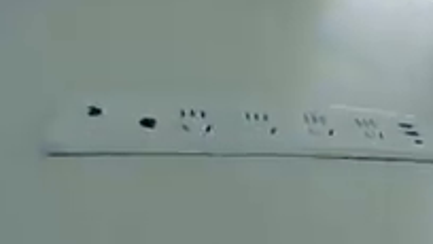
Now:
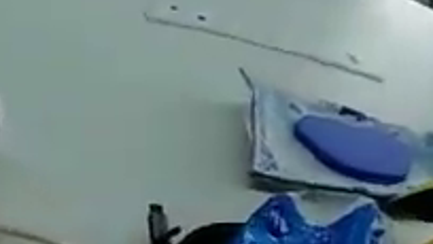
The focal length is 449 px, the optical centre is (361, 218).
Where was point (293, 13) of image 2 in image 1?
[300, 57]
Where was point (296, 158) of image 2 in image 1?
out of view
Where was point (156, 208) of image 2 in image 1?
out of view
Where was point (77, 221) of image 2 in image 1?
out of view
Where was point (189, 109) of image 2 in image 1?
out of view
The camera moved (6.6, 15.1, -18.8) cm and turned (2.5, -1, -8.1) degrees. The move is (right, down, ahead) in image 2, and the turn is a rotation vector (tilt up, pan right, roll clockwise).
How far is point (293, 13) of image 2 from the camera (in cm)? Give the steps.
In image 1: (300, 57)
Lens distortion: too large to triangulate
Estimated depth ≈ 56.8 cm
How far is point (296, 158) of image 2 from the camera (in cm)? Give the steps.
In image 1: out of view, so can't triangulate
Estimated depth ≈ 32.3 cm
